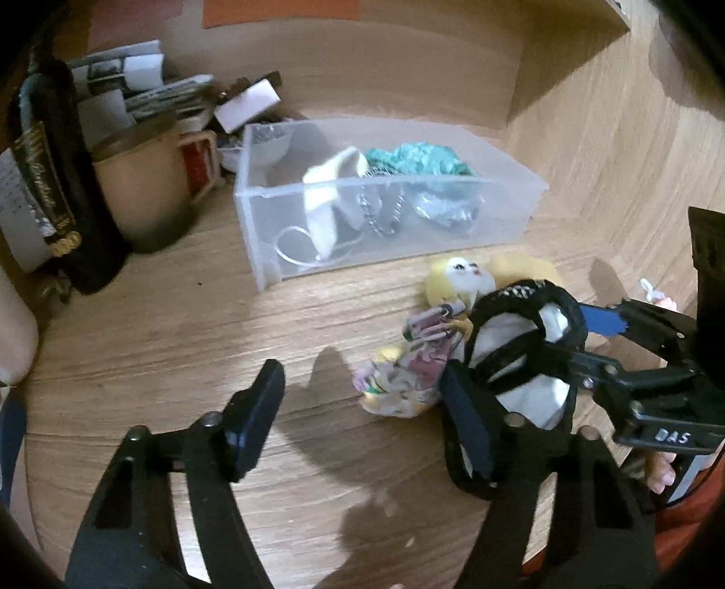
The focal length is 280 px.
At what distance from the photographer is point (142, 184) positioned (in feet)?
0.521

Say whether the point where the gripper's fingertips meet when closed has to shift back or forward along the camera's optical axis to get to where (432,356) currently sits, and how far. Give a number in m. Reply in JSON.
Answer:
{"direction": "back", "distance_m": 0.019}

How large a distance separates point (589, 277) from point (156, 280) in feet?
1.400

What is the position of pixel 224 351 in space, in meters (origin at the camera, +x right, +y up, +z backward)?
(-0.083, -0.036, -0.154)

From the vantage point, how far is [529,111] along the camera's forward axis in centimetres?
35.6

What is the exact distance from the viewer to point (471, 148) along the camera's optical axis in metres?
0.283

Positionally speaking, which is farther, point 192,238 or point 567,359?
point 192,238

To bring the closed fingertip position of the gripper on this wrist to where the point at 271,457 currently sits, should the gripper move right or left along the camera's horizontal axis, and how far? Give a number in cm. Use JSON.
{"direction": "left", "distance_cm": 4.5}

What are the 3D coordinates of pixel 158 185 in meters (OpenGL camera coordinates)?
(-0.166, 0.089, -0.171)

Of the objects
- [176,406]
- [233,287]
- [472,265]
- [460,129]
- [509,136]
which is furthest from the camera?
[509,136]

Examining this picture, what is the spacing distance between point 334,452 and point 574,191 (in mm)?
484

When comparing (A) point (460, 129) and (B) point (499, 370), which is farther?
(A) point (460, 129)

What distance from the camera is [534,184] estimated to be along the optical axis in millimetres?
194

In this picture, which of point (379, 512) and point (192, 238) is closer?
point (379, 512)

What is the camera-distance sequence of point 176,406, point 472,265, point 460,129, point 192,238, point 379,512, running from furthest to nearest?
point 460,129
point 192,238
point 472,265
point 176,406
point 379,512

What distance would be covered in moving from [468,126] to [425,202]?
372 millimetres

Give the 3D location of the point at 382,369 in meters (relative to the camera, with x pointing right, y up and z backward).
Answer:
(0.009, -0.032, -0.113)

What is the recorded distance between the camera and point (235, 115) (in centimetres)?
23.9

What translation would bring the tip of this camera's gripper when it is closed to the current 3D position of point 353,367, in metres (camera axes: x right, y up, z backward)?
(-0.004, -0.008, -0.025)

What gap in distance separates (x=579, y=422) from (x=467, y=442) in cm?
13.0

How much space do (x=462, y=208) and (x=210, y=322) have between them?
0.198 metres

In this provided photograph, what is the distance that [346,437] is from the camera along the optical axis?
0.128 m

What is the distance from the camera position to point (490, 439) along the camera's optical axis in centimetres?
6.3

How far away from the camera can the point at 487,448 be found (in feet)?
0.204

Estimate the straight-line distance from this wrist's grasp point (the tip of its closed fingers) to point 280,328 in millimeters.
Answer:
65

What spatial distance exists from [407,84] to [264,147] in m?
0.253

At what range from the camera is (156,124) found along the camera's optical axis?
0.145 meters
